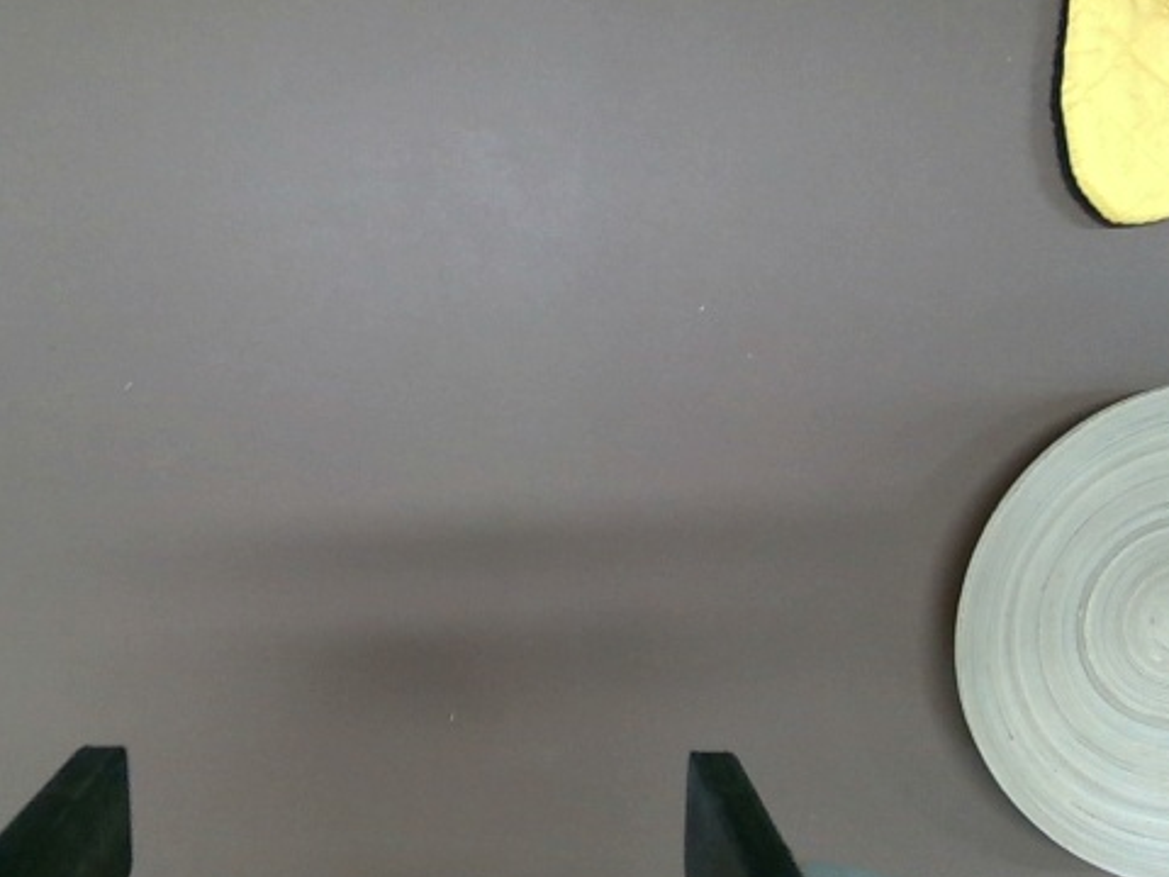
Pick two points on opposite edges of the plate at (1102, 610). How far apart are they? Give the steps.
True size ≈ 26.8 cm
Edge pixels: (1099, 415), (1099, 866)
Size in the image = 866 - 415 = 451 px
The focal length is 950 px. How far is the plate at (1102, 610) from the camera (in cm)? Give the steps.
Distance = focal length × true size / size in the image = 950 × 26.8 / 451 = 56.5 cm
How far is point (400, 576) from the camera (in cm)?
56.6
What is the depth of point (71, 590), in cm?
57.3
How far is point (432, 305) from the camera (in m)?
0.553
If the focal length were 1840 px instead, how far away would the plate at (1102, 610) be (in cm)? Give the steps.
Distance = focal length × true size / size in the image = 1840 × 26.8 / 451 = 109.3 cm
